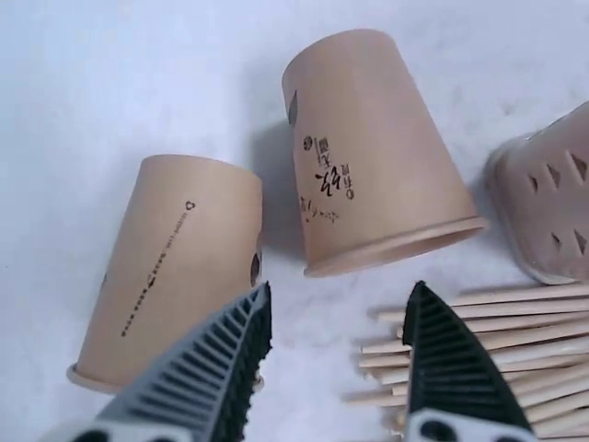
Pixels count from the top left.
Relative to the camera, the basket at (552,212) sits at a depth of 0.16 m.
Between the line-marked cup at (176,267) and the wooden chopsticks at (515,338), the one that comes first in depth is the line-marked cup.
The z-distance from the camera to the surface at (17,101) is 0.21 m.
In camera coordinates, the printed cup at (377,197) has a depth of 0.14 m.
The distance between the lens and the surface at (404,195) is 0.14 m.
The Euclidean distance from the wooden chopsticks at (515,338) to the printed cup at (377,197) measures 0.10 m.
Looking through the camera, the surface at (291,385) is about 0.20 m away.
